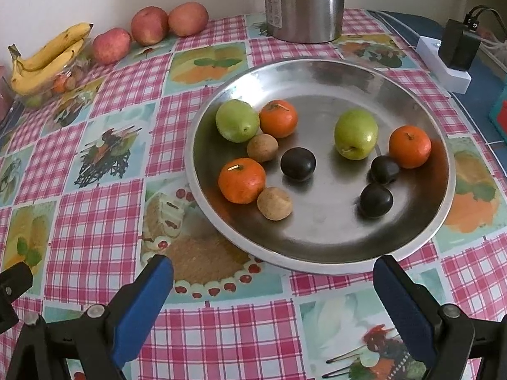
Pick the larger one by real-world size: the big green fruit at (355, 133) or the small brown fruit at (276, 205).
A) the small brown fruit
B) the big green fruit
B)

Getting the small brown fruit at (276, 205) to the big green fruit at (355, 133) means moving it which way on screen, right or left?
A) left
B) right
B)

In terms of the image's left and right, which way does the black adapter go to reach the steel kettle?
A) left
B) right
A)

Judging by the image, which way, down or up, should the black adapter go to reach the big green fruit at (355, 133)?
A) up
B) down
B)

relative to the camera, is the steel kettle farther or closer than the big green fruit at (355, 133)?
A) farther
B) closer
A)

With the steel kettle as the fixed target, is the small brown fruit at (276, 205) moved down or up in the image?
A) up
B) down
A)

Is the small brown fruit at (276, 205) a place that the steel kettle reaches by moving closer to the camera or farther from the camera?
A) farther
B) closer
B)

